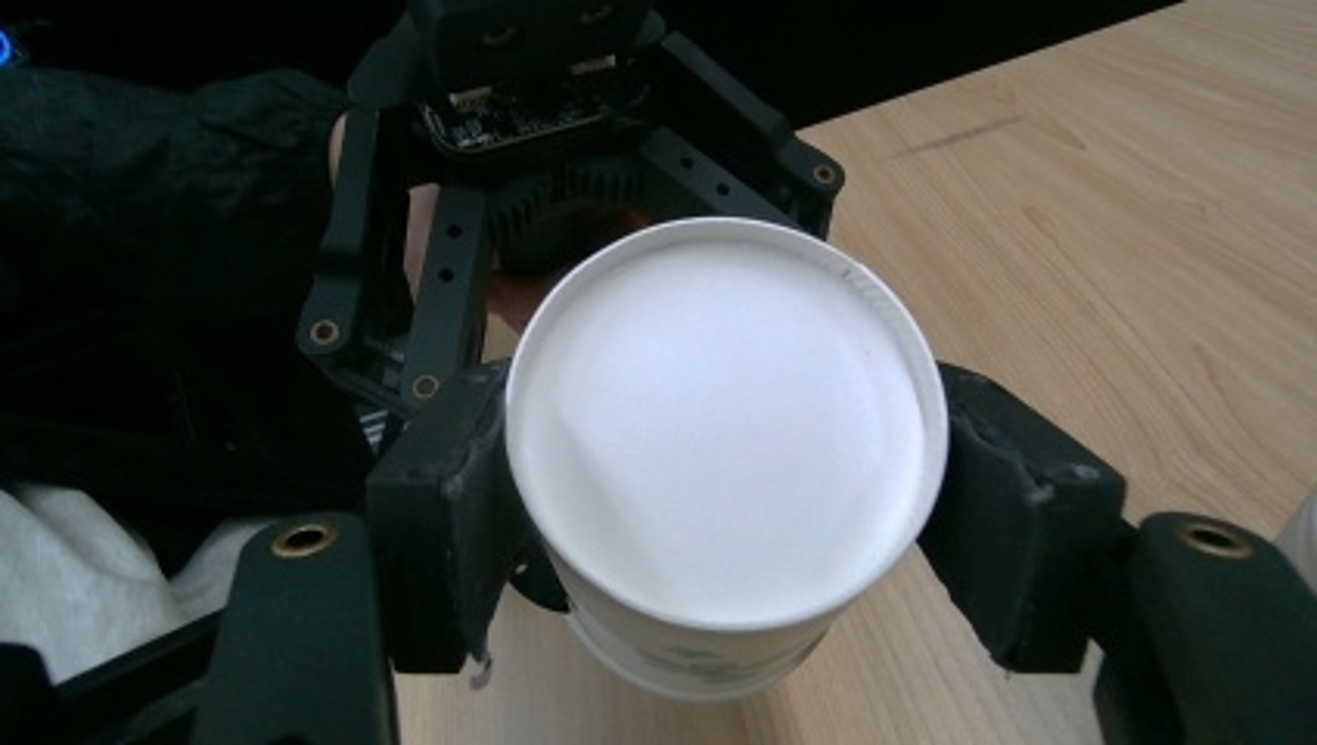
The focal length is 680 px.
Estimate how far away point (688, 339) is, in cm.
8.7
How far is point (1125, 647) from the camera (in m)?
0.066
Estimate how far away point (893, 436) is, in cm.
8.2
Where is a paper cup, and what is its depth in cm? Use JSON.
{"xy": [728, 405], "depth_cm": 8.5}
